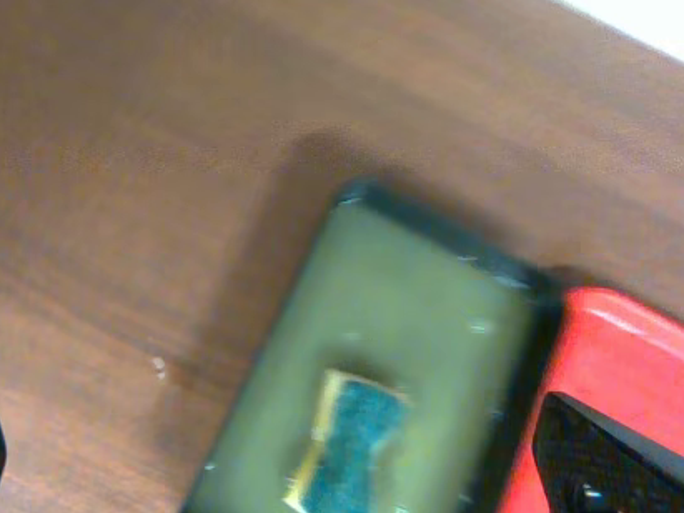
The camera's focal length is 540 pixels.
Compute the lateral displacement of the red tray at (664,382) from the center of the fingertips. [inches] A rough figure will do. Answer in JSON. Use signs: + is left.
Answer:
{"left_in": -12}
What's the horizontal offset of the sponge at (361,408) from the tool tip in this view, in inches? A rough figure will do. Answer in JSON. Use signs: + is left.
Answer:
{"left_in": -2}
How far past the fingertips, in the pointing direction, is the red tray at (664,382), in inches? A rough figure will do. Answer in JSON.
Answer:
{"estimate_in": 10}
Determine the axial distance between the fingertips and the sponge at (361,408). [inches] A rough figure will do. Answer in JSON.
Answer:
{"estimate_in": 8}
